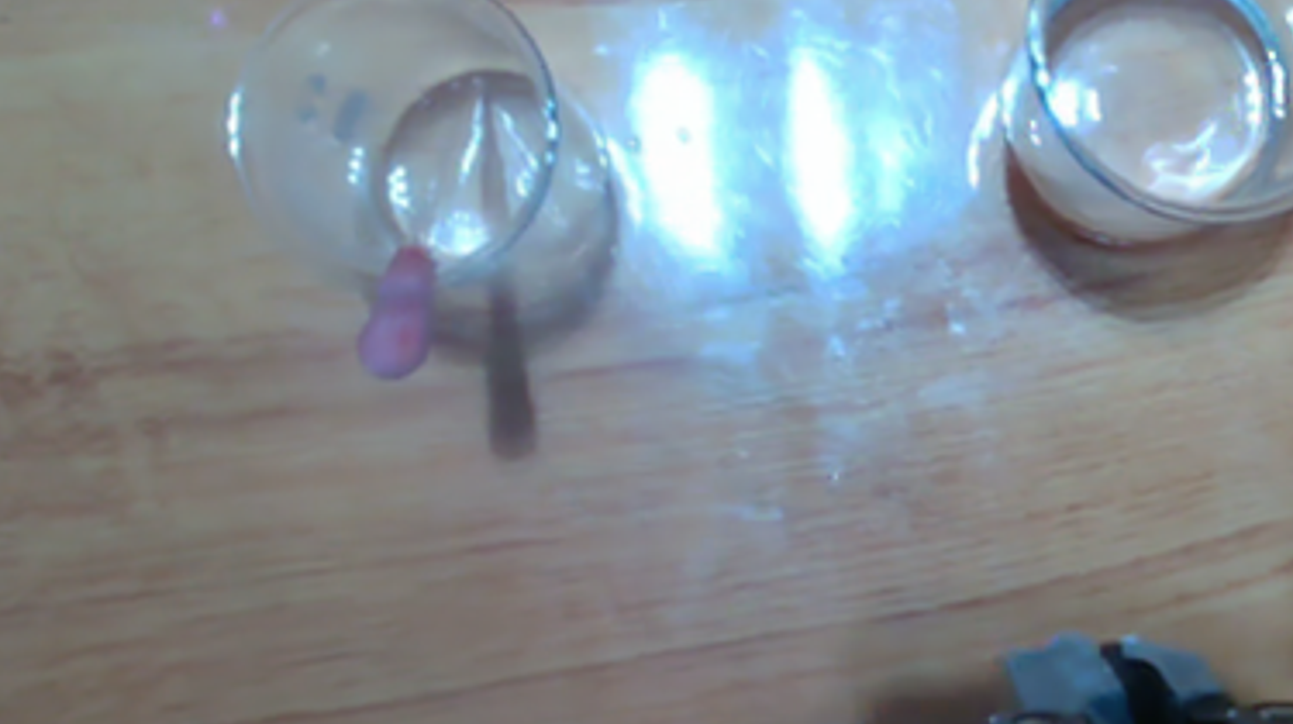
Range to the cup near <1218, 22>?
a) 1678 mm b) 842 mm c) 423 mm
c
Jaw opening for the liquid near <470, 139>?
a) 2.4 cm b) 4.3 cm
b
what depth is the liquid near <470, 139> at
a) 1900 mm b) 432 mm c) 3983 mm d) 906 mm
b
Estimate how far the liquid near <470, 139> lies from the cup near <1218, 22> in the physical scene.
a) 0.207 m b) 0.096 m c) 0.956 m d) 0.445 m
a
